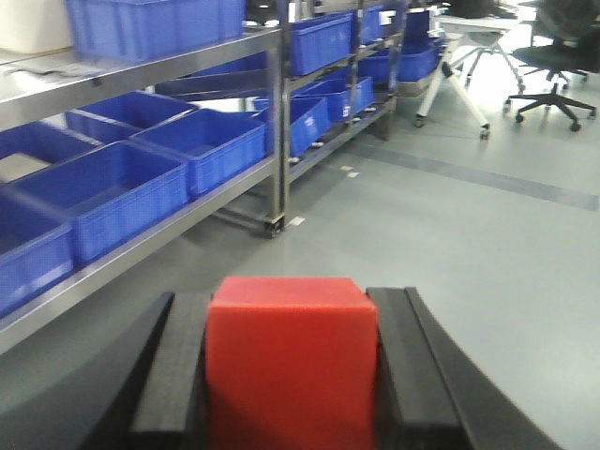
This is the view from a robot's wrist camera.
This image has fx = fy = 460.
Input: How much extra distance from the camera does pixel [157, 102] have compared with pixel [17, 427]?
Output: By about 1.96 meters.
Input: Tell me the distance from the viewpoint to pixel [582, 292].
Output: Pixel [582, 292] sits about 1.75 meters away.
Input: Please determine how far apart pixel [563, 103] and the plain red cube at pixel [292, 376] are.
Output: My estimate is 3.89 meters.
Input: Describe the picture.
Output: A red block sits at the dark gripper in the foreground, with metal shelves of blue bins on the left, a pale gray floor, and office chairs in the background.
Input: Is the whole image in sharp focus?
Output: No, parts of it look soft or blurry, such as the shelving at the left edge.
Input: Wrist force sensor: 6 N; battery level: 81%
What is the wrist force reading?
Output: 6 N
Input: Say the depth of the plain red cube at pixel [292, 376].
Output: It's about 0.09 meters away.
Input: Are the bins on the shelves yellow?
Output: No, the bins on the shelves are blue.
